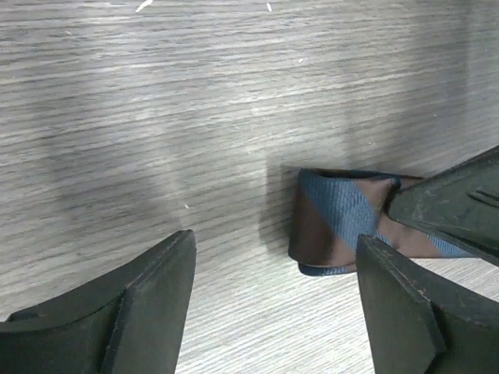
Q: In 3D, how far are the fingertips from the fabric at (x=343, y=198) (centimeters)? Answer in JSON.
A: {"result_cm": 3.4}
